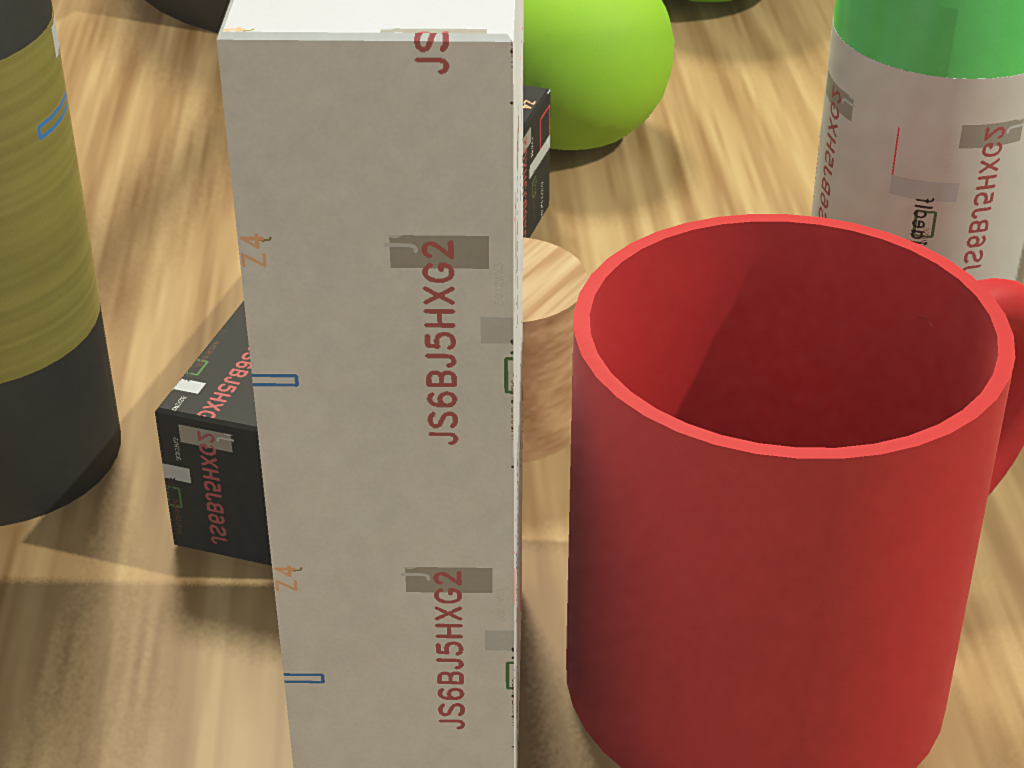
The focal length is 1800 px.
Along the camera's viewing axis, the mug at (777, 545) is 0.313 m out.
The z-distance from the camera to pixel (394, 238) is 0.254 m.
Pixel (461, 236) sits 0.253 m from the camera.
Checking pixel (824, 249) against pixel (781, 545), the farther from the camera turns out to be pixel (824, 249).
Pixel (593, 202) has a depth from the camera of 0.549 m.
